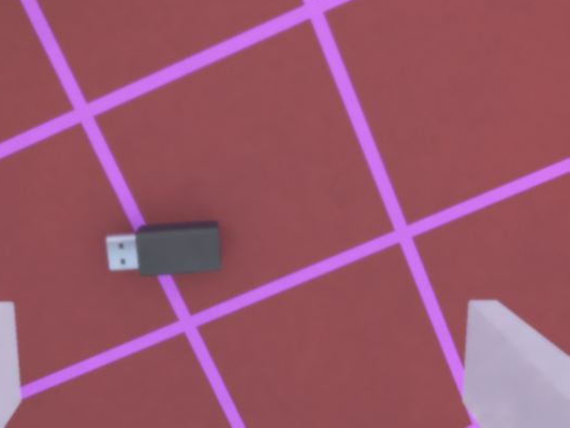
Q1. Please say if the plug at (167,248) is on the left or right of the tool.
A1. Confirmed: left.

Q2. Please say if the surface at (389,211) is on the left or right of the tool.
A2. Confirmed: right.

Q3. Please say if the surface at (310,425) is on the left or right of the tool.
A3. Confirmed: right.

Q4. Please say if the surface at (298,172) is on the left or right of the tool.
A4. Confirmed: right.

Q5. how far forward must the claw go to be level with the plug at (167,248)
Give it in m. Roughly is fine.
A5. 0.02 metres along the approach axis.

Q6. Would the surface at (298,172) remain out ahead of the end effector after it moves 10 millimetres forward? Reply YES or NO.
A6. YES

